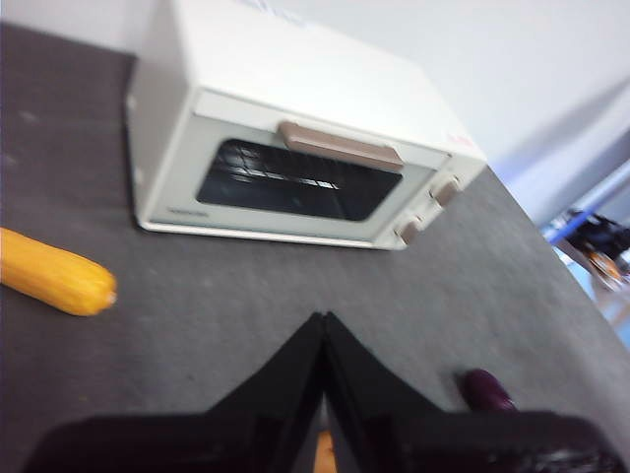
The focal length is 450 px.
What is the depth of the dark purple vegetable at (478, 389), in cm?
51.3
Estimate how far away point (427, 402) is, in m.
0.081
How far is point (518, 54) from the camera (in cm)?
97.6
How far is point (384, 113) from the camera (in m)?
0.461
